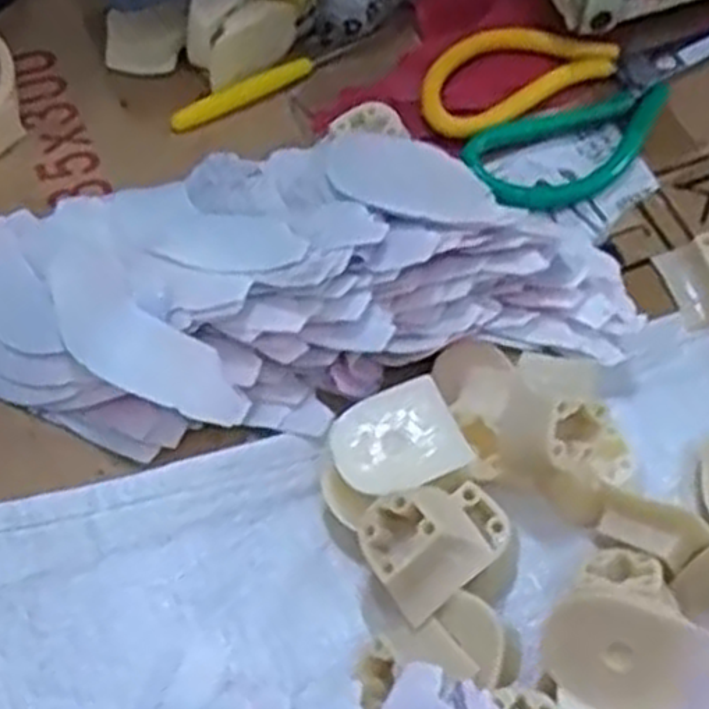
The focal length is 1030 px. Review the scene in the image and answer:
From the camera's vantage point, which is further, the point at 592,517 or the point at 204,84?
the point at 204,84

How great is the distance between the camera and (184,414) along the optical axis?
0.42 m

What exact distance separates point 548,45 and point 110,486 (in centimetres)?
31.6

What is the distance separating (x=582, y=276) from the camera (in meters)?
0.44

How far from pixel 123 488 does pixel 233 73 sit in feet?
0.77

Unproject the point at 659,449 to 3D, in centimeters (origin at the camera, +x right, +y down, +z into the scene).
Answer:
(13.0, 4.2, 46.2)

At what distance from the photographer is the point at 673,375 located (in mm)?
481

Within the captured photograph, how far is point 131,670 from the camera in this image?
0.38 metres

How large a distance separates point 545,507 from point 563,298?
8.5cm

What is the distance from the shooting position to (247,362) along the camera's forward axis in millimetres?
437

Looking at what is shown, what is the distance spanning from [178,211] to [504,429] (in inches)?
6.78

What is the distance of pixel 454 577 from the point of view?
0.38 metres

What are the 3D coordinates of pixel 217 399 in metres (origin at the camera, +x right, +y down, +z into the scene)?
(-0.057, 0.019, 0.430)

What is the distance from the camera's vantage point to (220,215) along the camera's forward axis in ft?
1.50

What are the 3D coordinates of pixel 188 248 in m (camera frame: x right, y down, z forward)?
(-0.070, -0.044, 0.440)

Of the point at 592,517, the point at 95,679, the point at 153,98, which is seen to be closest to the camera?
the point at 95,679

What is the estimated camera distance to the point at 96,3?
564 mm

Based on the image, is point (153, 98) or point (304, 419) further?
point (153, 98)

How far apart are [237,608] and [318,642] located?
0.04 meters

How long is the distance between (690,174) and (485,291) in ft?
0.52

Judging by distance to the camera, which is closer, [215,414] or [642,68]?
[215,414]

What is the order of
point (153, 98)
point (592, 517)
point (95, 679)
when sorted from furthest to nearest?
point (153, 98)
point (592, 517)
point (95, 679)

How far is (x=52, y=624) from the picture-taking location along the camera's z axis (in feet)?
1.28
